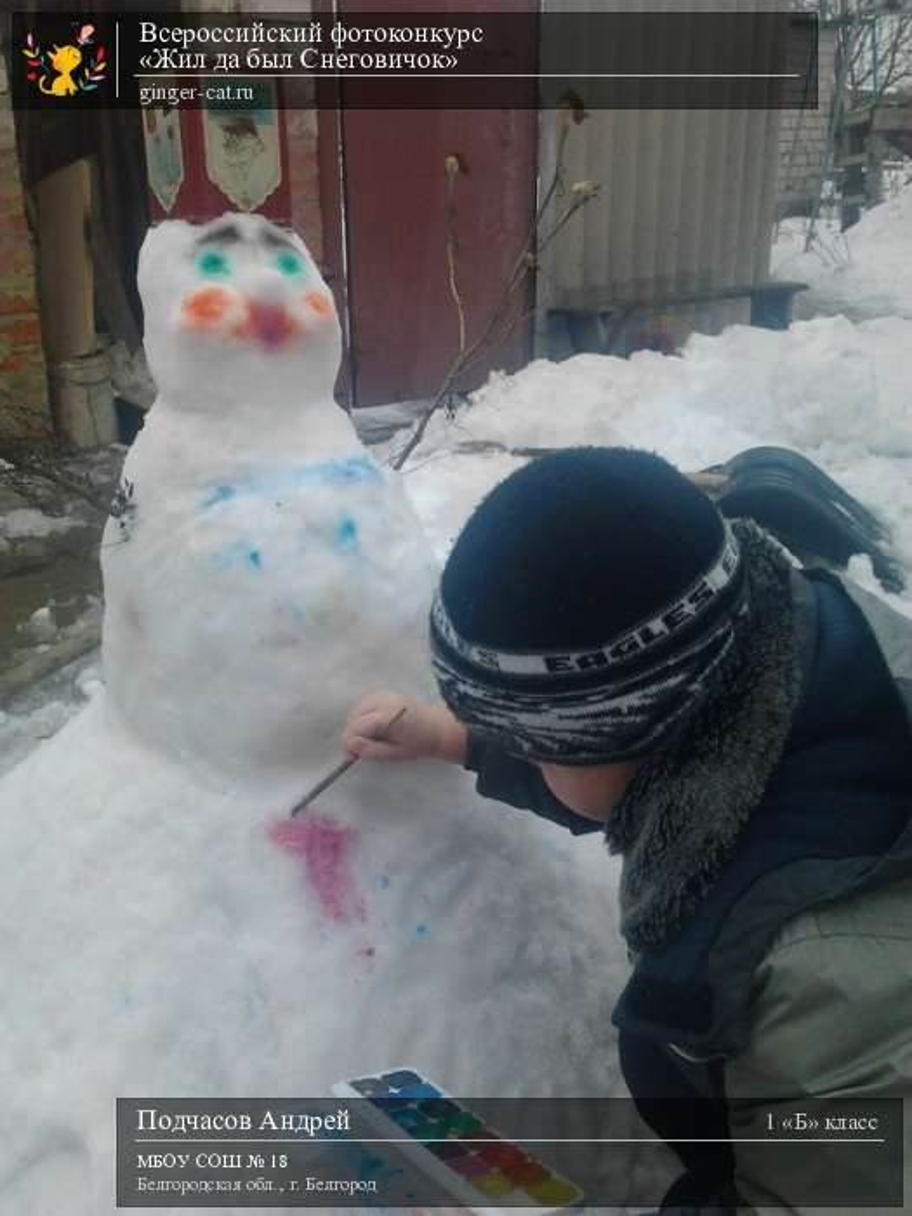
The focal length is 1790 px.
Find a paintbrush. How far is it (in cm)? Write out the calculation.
Pixel: (341, 768)
Edges: (292, 813), (407, 707)
Apparent size = sqrt((407 - 292)^2 + (813 - 707)^2) = 156 px
Physical size: about 12.8 cm
Depth = focal length * physical size / apparent size = 1790 * 12.8 / 156 = 146.9 cm
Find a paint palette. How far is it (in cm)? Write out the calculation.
Pixel: (457, 1145)
Edges: (341, 1081), (579, 1208)
Apparent size = sqrt((579 - 341)^2 + (1208 - 1081)^2) = 270 px
Physical size: about 19.8 cm
Depth = focal length * physical size / apparent size = 1790 * 19.8 / 270 = 131.3 cm
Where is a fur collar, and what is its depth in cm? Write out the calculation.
Pixel: (709, 763)
Edges: (633, 947), (789, 561)
Apparent size = sqrt((789 - 633)^2 + (947 - 561)^2) = 416 px
Physical size: about 28.5 cm
Depth = focal length * physical size / apparent size = 1790 * 28.5 / 416 = 122.6 cm
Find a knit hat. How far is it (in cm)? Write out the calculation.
Pixel: (588, 607)
Edges: (483, 735), (688, 482)
Apparent size = sqrt((688 - 483)^2 + (735 - 482)^2) = 326 px
Physical size: about 21.5 cm
Depth = focal length * physical size / apparent size = 1790 * 21.5 / 326 = 118.1 cm
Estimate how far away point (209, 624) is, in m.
1.486
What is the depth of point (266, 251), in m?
1.569
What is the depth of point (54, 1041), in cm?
140.7
